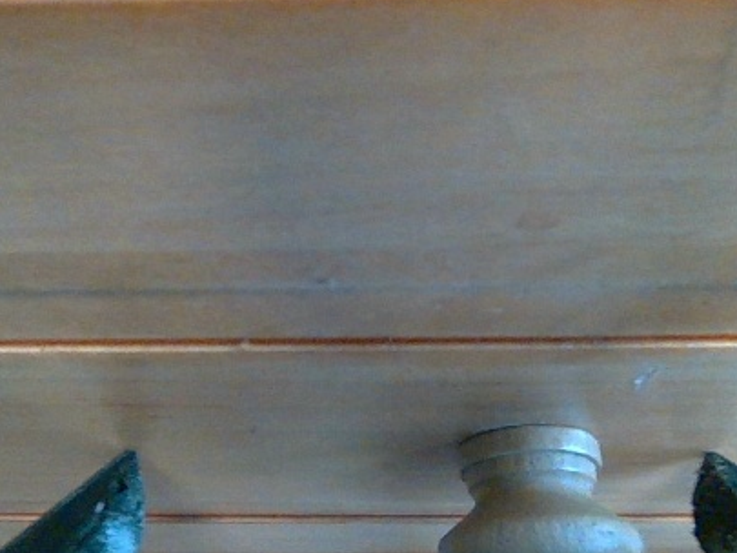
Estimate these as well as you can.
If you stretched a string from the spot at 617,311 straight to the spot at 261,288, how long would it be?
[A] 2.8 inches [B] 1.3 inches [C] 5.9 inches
[B]
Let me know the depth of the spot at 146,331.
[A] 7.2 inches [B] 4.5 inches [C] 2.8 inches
[C]
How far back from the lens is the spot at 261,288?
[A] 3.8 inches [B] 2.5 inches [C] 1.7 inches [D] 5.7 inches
[B]
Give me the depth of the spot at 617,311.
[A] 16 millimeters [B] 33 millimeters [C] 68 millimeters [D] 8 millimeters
[C]
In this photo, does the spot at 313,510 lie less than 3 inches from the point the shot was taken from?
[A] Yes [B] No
[B]
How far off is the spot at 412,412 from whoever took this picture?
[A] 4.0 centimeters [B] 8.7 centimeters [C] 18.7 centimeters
[B]
